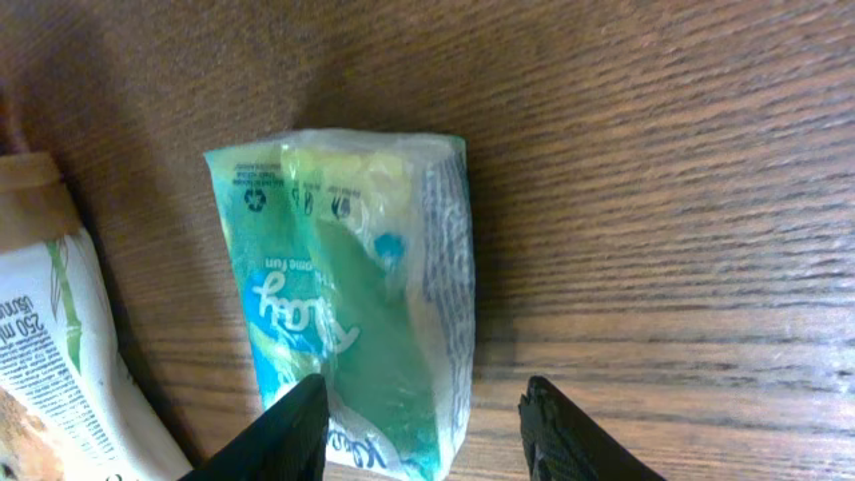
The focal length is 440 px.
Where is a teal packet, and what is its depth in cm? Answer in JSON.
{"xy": [342, 201], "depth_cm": 7.7}
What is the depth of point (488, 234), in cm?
10.0
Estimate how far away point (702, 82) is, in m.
0.07
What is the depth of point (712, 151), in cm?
7.7
